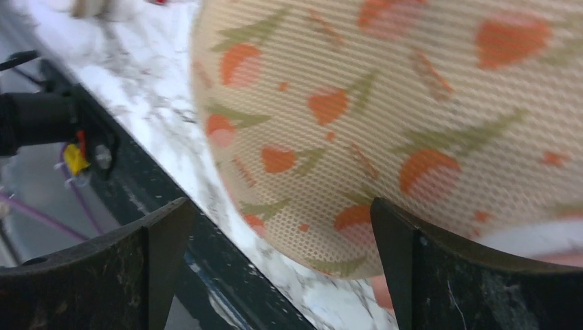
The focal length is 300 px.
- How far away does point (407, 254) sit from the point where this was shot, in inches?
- Maybe 4.1 in.
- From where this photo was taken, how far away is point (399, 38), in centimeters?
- Somewhere near 11.4 cm.
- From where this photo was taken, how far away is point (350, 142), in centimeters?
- Roughly 14.2 cm from the viewpoint.
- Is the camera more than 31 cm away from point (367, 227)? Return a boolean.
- false
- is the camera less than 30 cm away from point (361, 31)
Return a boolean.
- true
